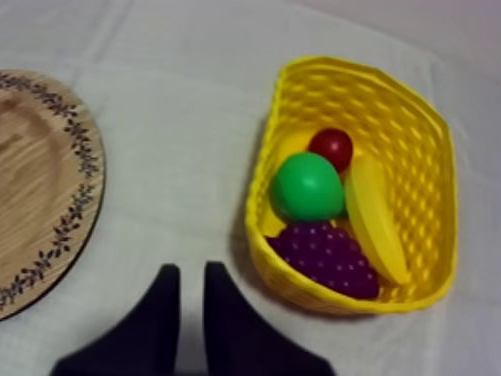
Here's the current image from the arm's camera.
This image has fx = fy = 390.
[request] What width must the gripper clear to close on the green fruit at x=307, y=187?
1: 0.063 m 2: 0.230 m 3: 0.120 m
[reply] 1
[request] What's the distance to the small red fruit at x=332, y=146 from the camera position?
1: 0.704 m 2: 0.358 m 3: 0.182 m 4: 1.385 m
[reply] 2
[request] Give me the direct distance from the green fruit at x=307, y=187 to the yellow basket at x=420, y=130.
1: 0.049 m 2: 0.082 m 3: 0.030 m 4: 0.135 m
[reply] 4
